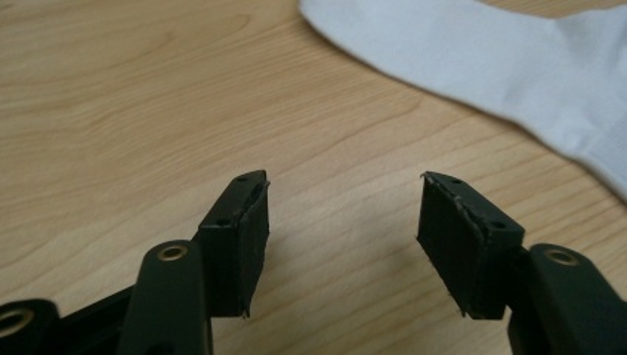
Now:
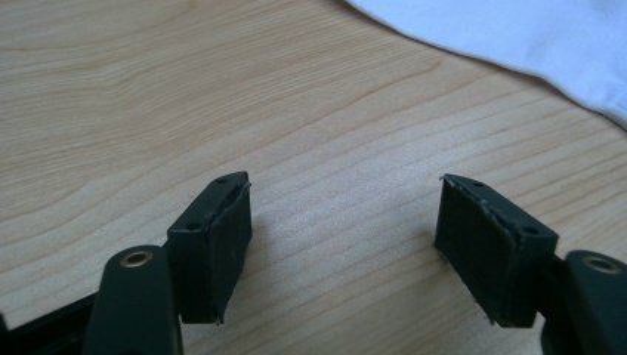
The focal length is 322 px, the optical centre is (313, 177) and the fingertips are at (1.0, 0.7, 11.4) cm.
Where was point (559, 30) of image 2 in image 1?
[535, 72]
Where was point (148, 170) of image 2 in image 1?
[118, 223]
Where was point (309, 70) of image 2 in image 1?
[287, 111]
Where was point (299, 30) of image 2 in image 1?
[278, 66]
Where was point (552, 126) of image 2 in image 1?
[527, 173]
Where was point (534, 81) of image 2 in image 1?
[509, 124]
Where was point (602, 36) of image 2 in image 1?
[576, 80]
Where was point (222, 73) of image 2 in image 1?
[198, 114]
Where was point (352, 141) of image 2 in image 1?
[331, 189]
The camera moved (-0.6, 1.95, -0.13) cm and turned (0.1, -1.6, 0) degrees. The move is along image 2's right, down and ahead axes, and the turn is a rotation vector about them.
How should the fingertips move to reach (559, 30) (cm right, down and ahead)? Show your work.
Match in image 1: (535, 72)
Lens distortion: small
Corrected for the turn = (535, 72) rotated by (-0.1, 1.6, 0) degrees = (548, 71)
Disparity in y = 71 - 30 = 41 px
Pixels from centre = 71 - 177 = -106 px
Depth = (focal length × move down - pixels from centre × move ahead) / disparity = (322 × 1.95 - (-106) × (-0.13)) / 41 = (627.9 - 13.78) / 41 = 614.12 / 41 = 15.0 cm
Right of the camera = (x - centre x) × depth / focal length = (559 - 313) × 15.0 / 322 = 11.5 cm
Down from the camera = (y - centre y) × depth / focal length = (30 - 177) × 15.0 / 322 = -6.8 cm
Offset = (right, down, depth) - fingertips = (11.5, -6.8, 15.0) - (1.0, 0.7, 11.4) = (10.5, -7.5, 3.6) cm
Would the fingertips close on that exact spot? no
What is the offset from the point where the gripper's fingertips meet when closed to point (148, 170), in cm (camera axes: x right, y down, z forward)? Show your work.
Match in image 1: (118, 223)
Lens distortion: small
Corrected for the turn = (118, 223) rotated by (-0.1, 1.6, 0) degrees = (130, 223)
Disparity in y = 223 - 170 = 53 px
Pixels from centre = 223 - 177 = 46 px
Depth = (focal length × move down - pixels from centre × move ahead) / disparity = (322 × 1.95 - 46 × (-0.13)) / 53 = (627.9 - (-5.98)) / 53 = 633.88 / 53 = 12.0 cm
Right of the camera = (x - centre x) × depth / focal length = (148 - 313) × 12.0 / 322 = -6.1 cm
Down from the camera = (y - centre y) × depth / focal length = (170 - 177) × 12.0 / 322 = -0.3 cm
Offset = (right, down, depth) - fingertips = (-6.1, -0.3, 12.0) - (1.0, 0.7, 11.4) = (-7.1, -1.0, 0.6) cm
Would the fingertips close on that exact spot? no
